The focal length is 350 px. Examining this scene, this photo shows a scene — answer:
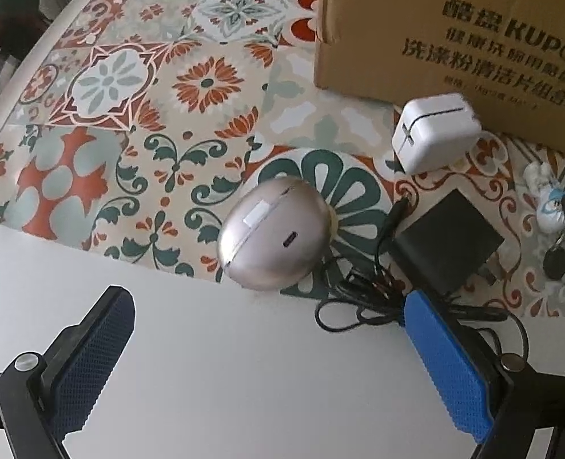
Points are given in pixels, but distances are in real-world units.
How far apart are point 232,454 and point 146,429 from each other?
0.048 metres

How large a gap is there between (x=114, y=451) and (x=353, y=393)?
137 mm

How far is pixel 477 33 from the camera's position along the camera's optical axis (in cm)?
14.6

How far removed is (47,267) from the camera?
7.57 inches

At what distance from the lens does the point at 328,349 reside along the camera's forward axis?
175 millimetres

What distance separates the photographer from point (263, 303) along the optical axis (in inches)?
7.25

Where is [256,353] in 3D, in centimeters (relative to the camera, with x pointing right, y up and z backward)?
(-1.3, -6.5, -17.5)

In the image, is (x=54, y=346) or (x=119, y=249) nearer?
(x=54, y=346)

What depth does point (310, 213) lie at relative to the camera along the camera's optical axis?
17.2cm

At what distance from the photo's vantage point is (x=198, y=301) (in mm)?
185

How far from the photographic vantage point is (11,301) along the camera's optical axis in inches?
7.22

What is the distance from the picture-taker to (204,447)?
15.7 cm

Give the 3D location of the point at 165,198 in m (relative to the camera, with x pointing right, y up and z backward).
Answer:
(-0.072, 0.019, -0.208)

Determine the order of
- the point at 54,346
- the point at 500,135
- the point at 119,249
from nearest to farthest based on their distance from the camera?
1. the point at 54,346
2. the point at 119,249
3. the point at 500,135

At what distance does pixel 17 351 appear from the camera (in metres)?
0.172

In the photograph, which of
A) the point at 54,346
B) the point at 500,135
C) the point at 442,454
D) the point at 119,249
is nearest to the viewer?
the point at 54,346

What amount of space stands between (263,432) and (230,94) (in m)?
0.218

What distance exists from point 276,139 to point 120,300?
0.152m

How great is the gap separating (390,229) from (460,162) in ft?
0.243

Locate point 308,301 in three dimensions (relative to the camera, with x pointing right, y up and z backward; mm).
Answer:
(14, -38, -184)

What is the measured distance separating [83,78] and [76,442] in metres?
0.284
